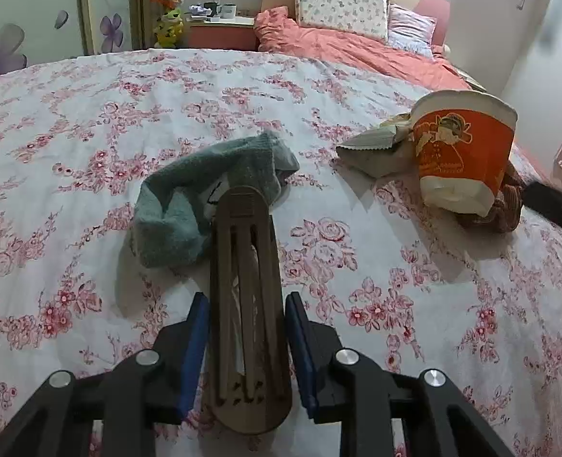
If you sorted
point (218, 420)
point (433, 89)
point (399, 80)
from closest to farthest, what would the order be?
point (218, 420)
point (399, 80)
point (433, 89)

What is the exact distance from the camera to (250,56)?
34.0 cm

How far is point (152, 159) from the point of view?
0.18m

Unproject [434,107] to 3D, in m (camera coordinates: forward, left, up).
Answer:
(0.192, -0.120, 0.092)

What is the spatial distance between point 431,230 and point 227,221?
14.1 centimetres

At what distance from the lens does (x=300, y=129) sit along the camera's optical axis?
23.4cm

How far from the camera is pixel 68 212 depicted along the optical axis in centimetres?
14.1

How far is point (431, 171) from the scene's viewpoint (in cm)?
18.3

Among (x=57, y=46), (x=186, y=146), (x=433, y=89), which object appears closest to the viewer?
(x=186, y=146)

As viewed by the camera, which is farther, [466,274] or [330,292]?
[466,274]

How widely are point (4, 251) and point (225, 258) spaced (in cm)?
13.6

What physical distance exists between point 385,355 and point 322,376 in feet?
0.23

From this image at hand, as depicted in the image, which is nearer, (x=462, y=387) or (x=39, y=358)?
(x=39, y=358)

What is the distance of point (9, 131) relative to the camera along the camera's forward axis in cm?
18.1

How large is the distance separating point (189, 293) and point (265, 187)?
0.204ft

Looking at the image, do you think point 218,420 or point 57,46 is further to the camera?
point 57,46

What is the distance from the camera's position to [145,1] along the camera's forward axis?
139.7 centimetres

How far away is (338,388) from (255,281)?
6.0cm

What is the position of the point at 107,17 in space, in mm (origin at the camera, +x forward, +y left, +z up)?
(1085, 892, 1162)

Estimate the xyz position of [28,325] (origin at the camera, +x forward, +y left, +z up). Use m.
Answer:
(0.096, 0.118, -0.046)

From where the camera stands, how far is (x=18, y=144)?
17.1 centimetres

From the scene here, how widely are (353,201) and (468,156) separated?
0.286ft

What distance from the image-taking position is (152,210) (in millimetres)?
118
